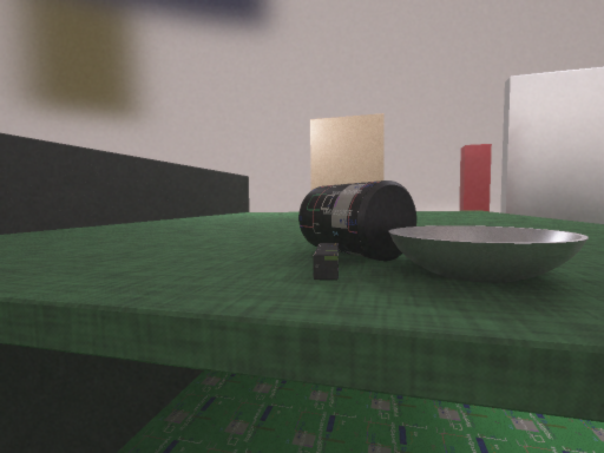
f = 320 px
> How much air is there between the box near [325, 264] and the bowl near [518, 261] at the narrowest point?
0.042 m
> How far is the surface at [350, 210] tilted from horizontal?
74 degrees
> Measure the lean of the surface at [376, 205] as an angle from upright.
0 degrees
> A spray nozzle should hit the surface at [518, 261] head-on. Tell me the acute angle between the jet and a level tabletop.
37 degrees
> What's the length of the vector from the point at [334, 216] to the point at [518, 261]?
0.155 m
